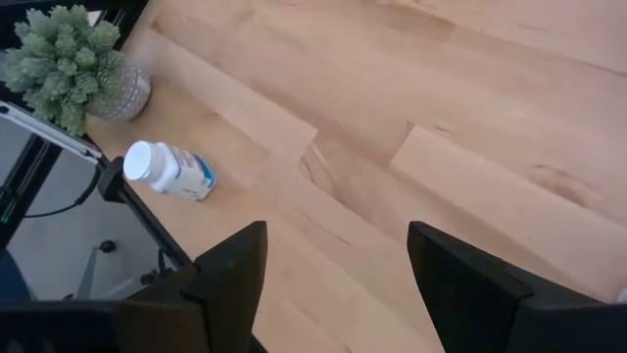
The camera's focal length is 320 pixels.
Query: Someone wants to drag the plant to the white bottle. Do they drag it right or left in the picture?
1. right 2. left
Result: 1
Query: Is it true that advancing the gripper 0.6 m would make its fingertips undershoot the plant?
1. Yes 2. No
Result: 2
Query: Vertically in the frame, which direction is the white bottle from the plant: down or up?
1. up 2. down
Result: 2
